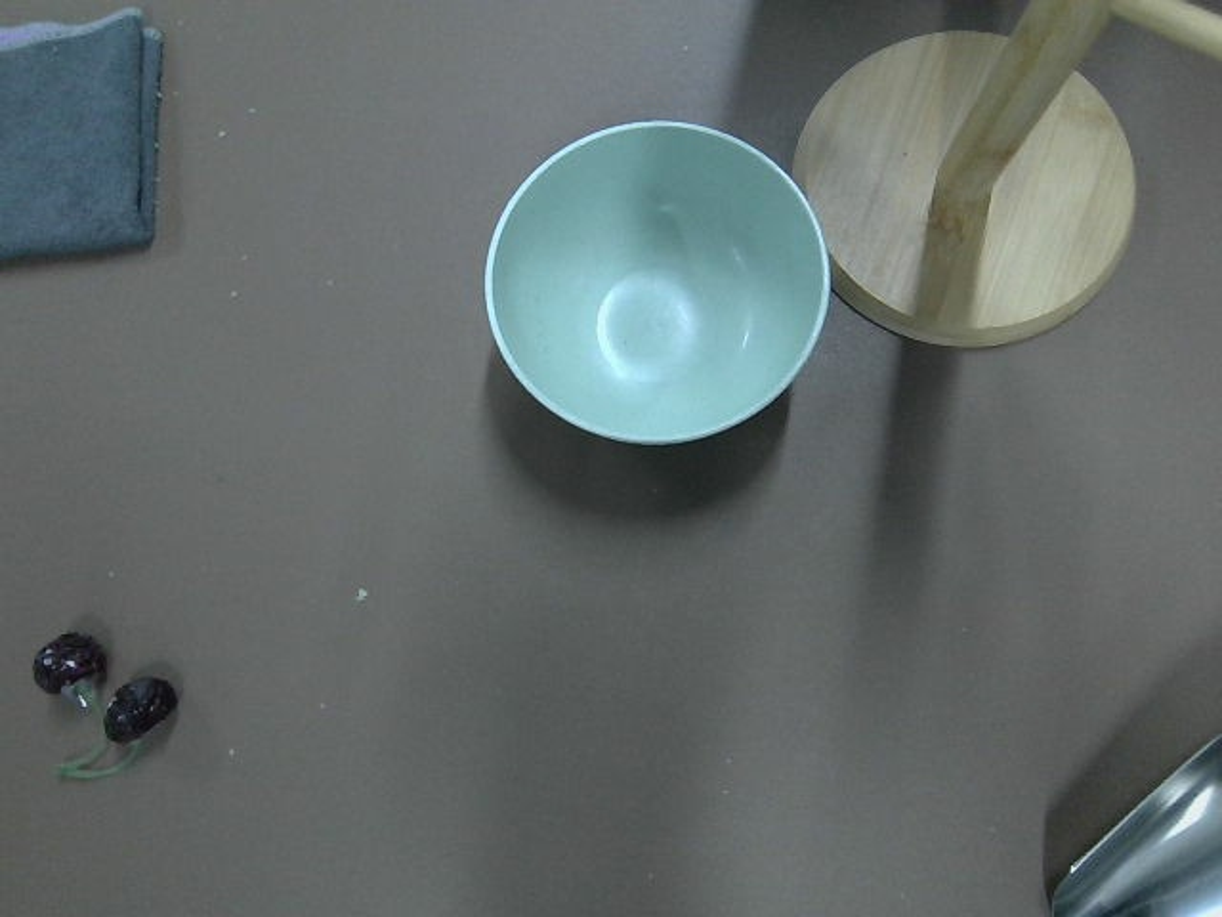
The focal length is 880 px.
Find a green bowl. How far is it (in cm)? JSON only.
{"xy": [659, 285], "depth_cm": 39.1}
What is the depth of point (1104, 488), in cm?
36.9
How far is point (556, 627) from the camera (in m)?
0.373
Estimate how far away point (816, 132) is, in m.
0.400
